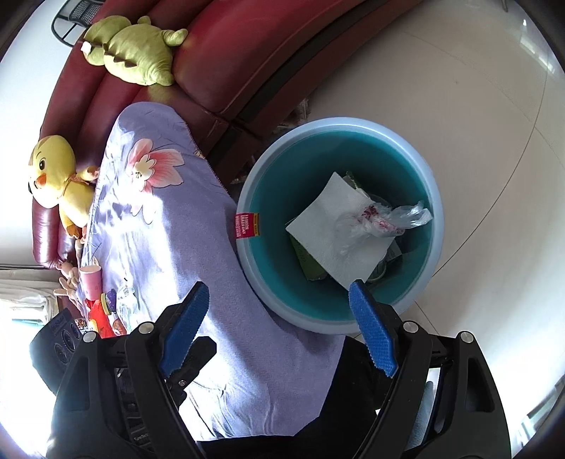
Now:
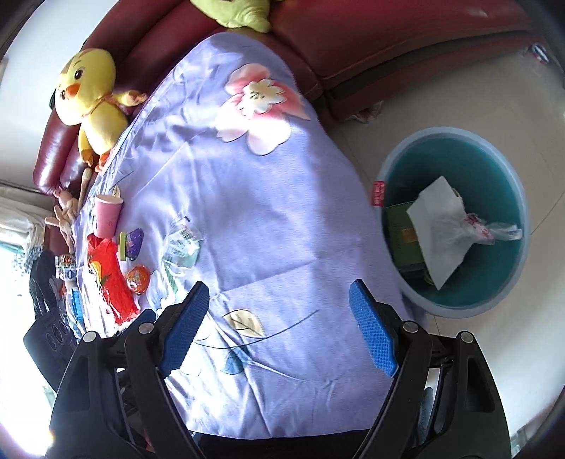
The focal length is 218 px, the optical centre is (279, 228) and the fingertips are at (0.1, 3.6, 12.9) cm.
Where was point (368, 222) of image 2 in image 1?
[204, 264]
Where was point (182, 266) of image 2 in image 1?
[132, 313]
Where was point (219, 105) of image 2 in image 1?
[125, 184]
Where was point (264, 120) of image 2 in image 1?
[145, 195]
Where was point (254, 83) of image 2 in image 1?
[137, 162]
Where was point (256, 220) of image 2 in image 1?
[154, 274]
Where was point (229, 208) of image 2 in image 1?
[143, 267]
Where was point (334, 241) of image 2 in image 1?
[186, 284]
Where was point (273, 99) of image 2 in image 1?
[146, 175]
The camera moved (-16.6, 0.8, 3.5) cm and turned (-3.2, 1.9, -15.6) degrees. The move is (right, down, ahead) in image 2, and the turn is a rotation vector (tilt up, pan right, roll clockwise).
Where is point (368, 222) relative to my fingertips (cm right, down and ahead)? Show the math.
Same point in image 1: (204, 264)
Lens distortion: small
With the camera's turn undone = (204, 264) rotated by (3.2, -1.9, 15.6) degrees = (191, 230)
Shift in x = 191 − 368 = -177 px
Pixels from centre = 191 − 279 = -88 px
Depth = (focal length × move right − pixels from centre × move ahead) / shift = (218 × (-16.6) − (-88) × 3.5) / (-177) = (-3618.8 − (-308)) / (-177) = -3310.8 / (-177) = 18.7 cm
Right of the camera ≈ 8.2 cm
Down from the camera ≈ -0.5 cm
From the fingertips = (right, down, depth) − fingertips = (8.2, -0.5, 18.7) − (0.1, 3.6, 12.9) = (8.1, -4.1, 5.8) cm
Between the fingers? no
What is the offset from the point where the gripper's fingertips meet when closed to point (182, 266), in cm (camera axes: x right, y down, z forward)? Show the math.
Same point in image 1: (132, 313)
Lens distortion: too large to triangulate
Depth by eye ≈ 25.8 cm
Right of the camera ≈ -12.4 cm
Down from the camera ≈ 4.9 cm
From the fingertips = (right, down, depth) − fingertips = (-12.4, 4.9, 25.8) − (0.1, 3.6, 12.9) = (-12.5, 1.3, 12.9) cm
Between the fingers? no
